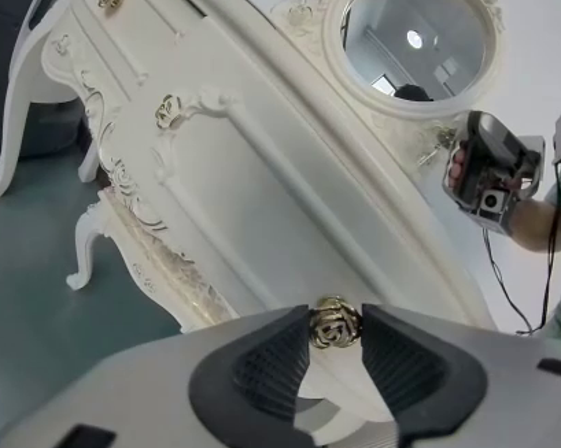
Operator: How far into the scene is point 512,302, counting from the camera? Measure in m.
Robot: 0.541 m
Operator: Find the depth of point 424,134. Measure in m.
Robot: 0.422 m
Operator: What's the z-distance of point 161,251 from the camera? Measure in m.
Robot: 0.358 m
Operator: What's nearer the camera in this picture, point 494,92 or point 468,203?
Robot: Point 468,203
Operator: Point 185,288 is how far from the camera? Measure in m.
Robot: 0.363 m
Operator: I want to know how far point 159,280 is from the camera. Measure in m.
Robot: 0.372 m
